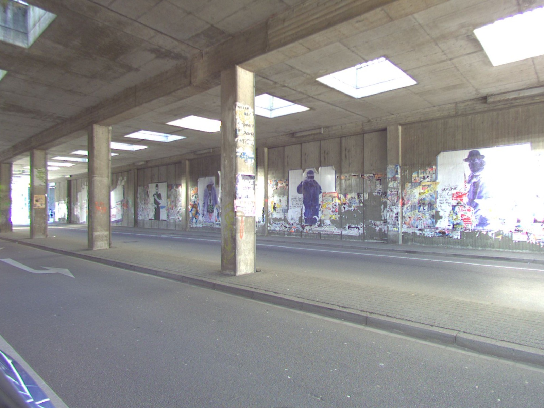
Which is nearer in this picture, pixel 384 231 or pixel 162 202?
pixel 384 231

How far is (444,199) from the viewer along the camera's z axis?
11.8 m

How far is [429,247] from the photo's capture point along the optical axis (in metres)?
11.9

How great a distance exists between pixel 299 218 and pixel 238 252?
9.83 meters

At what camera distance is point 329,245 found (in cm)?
1347

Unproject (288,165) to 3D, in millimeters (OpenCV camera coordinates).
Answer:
(839, -1841, 16653)

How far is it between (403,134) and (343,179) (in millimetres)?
3067

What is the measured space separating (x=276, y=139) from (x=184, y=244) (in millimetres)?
6592

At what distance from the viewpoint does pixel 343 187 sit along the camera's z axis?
1456cm

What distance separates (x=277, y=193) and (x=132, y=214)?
49.6ft

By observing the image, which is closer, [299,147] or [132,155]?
[299,147]

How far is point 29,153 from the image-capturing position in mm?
17146

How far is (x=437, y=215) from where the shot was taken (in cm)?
1195

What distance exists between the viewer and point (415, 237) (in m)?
12.4

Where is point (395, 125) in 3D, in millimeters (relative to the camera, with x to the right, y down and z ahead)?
(4721, -2887, 12722)

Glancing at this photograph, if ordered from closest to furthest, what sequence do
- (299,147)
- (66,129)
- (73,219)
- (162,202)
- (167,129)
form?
(66,129) < (167,129) < (299,147) < (162,202) < (73,219)

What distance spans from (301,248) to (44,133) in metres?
12.1

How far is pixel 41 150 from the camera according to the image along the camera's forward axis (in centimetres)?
1622

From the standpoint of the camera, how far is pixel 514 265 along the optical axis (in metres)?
8.70

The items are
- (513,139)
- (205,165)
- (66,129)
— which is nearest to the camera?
(513,139)

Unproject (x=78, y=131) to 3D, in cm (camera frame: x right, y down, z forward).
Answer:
(-692, -252, 1242)

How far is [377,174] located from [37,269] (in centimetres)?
1151

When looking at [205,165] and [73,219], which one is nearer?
[205,165]
